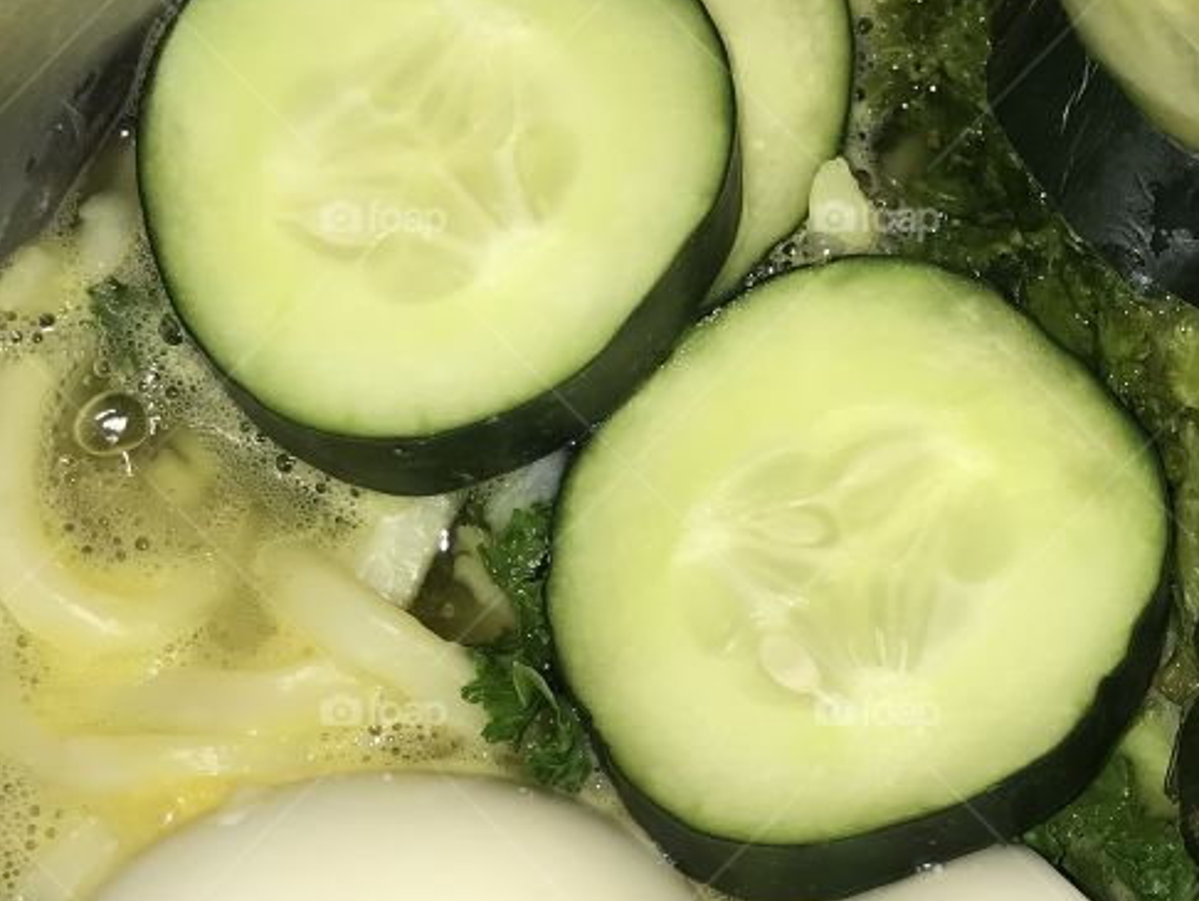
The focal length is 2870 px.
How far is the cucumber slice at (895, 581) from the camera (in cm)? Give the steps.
Edges: (851, 256), (851, 897)
Physical span: about 5.1 cm
Span in the image = 897 - 256 = 641 px
Depth = focal length * physical span / span in the image = 2870 * 5.1 / 641 = 22.8 cm
